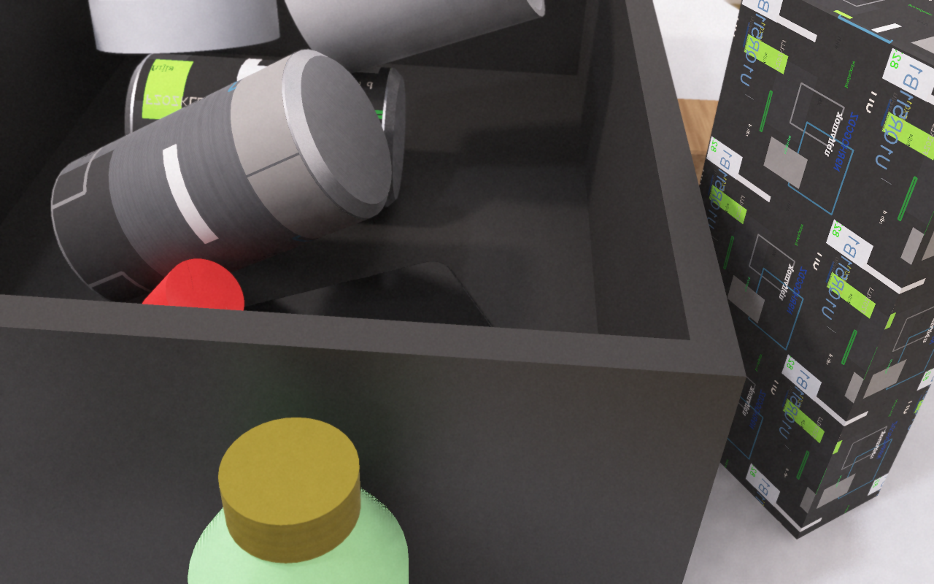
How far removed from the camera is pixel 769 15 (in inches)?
10.87

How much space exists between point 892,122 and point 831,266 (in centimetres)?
4.9

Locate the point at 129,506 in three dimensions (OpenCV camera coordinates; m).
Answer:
(-0.092, 0.059, 0.264)

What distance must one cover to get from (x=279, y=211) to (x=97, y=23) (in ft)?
0.634

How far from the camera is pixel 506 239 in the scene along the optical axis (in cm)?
46.0

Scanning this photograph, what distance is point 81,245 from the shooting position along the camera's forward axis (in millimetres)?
370

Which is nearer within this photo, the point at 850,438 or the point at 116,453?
the point at 116,453

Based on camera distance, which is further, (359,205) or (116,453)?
(359,205)

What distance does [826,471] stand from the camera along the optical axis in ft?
1.022

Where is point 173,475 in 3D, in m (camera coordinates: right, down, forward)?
(-0.077, 0.048, 0.255)

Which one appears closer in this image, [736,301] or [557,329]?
[736,301]

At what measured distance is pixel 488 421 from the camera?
0.236m

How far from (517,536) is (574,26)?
0.390 meters

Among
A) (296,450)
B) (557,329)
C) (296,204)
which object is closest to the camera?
(296,450)

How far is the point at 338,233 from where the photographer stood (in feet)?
1.502

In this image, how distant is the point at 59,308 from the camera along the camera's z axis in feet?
0.755

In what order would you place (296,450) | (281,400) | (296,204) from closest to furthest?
(296,450)
(281,400)
(296,204)

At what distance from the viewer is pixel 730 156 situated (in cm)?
30.7

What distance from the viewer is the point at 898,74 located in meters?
0.245

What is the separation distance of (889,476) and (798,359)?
8.7cm

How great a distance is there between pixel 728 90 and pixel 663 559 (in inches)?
5.61

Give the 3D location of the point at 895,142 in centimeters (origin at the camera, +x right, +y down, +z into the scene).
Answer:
(11.2, -3.9, 25.1)

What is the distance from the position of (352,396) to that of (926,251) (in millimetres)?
157
